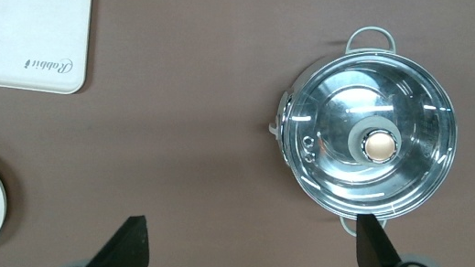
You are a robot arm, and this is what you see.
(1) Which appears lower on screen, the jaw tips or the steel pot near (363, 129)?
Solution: In the frame, the jaw tips appear lower than the steel pot near (363, 129).
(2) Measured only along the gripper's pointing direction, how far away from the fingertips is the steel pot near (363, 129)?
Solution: The axial distance from the jaws to the steel pot near (363, 129) is 11.6 in.
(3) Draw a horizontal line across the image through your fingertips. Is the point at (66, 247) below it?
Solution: Yes.
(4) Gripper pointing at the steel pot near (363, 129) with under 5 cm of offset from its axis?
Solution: no
